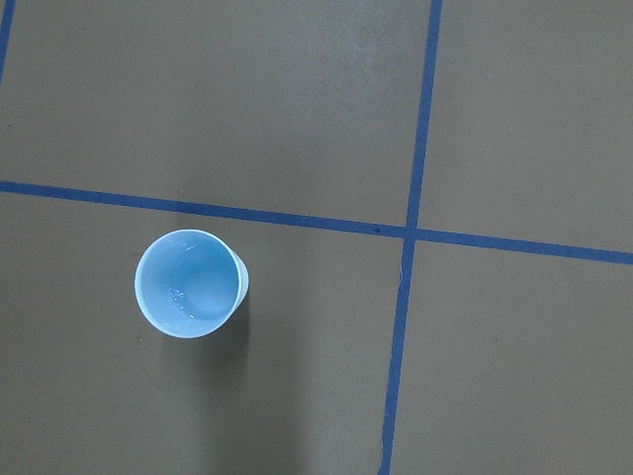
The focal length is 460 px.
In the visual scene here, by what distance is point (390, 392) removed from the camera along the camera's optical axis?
0.400 m

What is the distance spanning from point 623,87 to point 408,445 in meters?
0.372

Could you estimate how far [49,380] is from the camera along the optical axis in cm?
41.1

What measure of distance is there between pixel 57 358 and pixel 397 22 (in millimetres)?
435

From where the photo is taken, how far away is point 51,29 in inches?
16.95

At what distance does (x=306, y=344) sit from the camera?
1.330 feet

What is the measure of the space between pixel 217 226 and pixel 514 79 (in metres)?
0.301

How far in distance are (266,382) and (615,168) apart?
0.364 metres

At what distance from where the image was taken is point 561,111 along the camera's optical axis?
0.409m

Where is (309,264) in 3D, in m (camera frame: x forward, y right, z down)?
(0.409, -0.007, 0.026)

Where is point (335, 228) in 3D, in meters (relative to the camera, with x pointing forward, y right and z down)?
(0.410, 0.017, -0.007)

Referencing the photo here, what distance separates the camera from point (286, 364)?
405mm

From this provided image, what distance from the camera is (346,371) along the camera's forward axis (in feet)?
1.321

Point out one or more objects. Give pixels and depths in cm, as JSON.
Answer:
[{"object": "cup", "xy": [188, 284], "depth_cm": 40.6}]

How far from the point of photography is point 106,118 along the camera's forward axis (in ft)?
1.389
